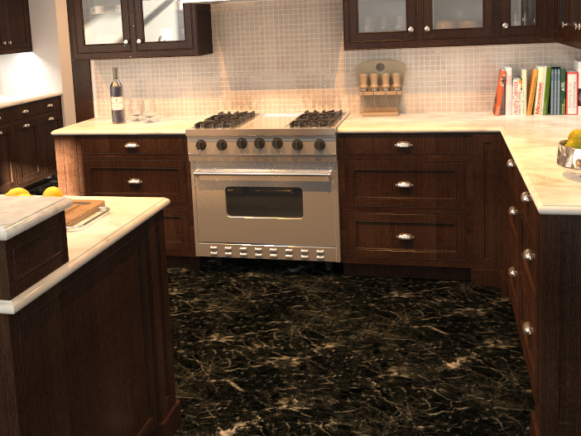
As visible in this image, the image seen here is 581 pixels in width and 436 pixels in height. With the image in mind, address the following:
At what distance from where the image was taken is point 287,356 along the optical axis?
3.50 m

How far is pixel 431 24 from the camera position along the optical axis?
426cm

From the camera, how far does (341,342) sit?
11.9 feet

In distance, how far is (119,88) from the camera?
470 cm

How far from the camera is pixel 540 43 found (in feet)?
14.6

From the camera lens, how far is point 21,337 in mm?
1844

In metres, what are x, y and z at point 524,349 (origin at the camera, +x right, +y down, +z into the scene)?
(0.97, 0.54, 3.23)

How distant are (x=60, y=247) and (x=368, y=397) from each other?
162cm

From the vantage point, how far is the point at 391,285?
171 inches

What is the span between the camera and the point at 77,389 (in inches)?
85.5

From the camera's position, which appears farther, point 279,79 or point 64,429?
point 279,79

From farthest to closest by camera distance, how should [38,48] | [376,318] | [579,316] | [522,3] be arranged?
[38,48]
[522,3]
[376,318]
[579,316]

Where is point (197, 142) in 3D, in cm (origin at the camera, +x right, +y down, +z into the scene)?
(-56, -45, 433)

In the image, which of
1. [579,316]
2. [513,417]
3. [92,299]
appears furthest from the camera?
[513,417]

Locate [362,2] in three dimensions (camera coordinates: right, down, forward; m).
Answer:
(0.43, -1.29, 4.31)

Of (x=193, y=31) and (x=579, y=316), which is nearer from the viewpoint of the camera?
(x=579, y=316)

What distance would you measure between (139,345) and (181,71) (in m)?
2.76

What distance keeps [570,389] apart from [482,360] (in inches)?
32.4

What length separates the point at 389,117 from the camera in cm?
453

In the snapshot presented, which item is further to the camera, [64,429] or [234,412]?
[234,412]

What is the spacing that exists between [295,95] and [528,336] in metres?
2.32

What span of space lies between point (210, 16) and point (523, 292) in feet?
9.01

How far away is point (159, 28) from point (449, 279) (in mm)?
2374
